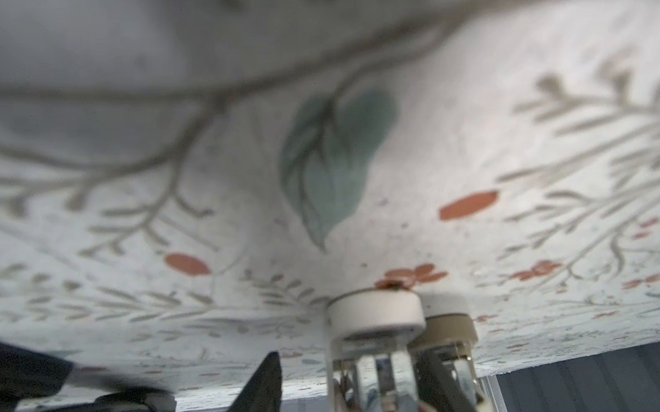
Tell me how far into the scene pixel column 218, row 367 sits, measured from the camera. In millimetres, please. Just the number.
146

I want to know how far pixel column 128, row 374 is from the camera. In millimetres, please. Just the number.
141

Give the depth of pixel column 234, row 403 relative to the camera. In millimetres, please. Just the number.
73

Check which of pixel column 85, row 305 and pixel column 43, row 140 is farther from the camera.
pixel column 85, row 305

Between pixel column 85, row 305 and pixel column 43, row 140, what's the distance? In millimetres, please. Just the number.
50

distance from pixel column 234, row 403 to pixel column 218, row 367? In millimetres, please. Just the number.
84

